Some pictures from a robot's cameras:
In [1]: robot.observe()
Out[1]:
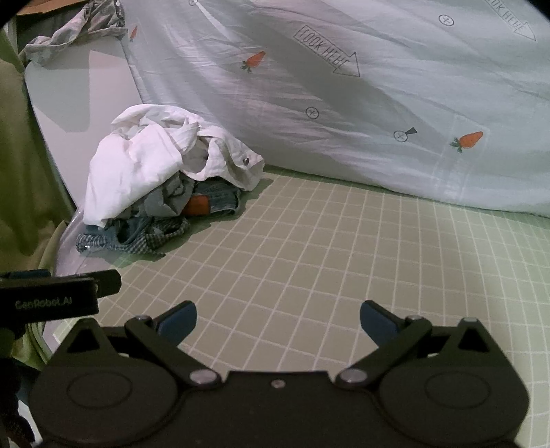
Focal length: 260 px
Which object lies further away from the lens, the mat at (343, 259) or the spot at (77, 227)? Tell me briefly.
Probably the spot at (77, 227).
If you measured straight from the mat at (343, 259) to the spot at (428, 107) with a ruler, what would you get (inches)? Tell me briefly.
15.0 in or so.
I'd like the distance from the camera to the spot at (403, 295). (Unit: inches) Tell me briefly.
About 15.2 in from the camera.
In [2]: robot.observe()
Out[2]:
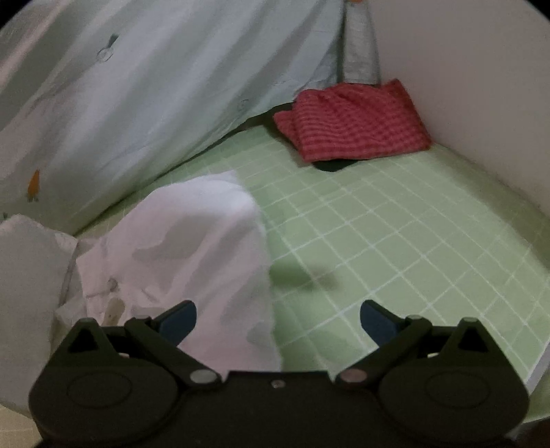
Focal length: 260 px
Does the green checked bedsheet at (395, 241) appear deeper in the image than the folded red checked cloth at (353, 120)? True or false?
false
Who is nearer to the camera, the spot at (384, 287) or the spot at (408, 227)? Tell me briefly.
the spot at (384, 287)
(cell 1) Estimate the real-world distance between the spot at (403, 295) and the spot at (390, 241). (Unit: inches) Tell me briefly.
About 5.2 in.
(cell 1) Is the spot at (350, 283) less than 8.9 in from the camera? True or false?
false
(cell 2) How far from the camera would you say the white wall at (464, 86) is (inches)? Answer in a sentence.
It's 11.3 in away.
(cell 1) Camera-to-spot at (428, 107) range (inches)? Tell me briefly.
Depth: 17.2 in.
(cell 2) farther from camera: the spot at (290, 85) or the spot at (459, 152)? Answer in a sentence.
The spot at (290, 85) is more distant.
